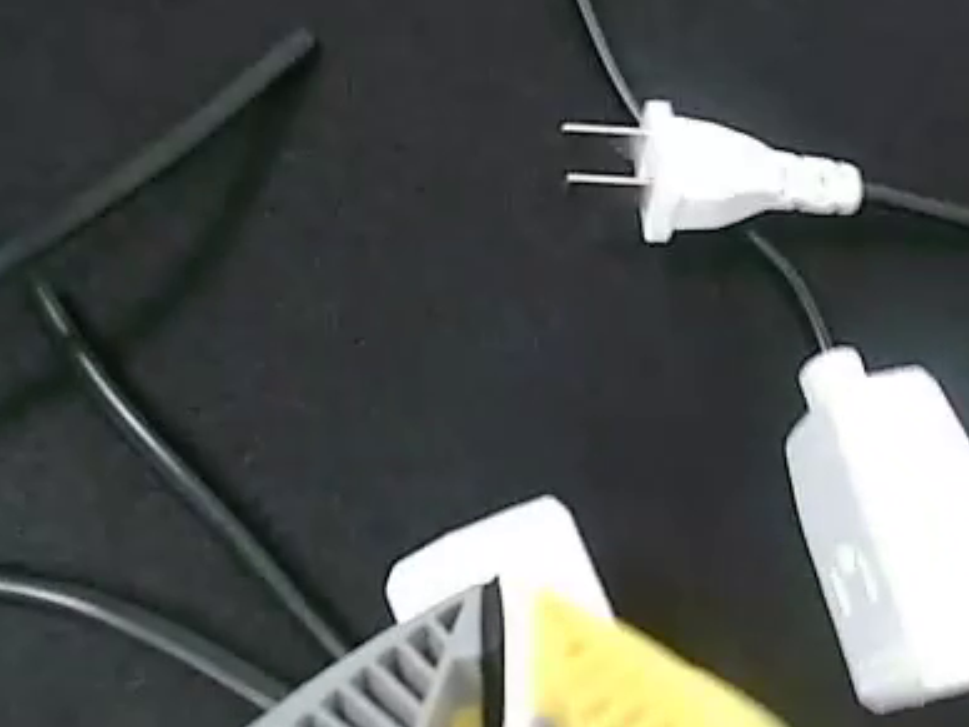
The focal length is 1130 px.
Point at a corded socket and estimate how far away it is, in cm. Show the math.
Location: (920, 575)
Endpoints: (844, 348), (961, 691)
Apparent size = sqrt((961 - 844)^2 + (691 - 348)^2) = 362 px
True size ≈ 5.5 cm
Distance from the camera = focal length * true size / apparent size = 1130 * 5.5 / 362 = 17.2 cm
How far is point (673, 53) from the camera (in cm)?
21.2
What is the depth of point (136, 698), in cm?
17.2
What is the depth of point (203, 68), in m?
0.20
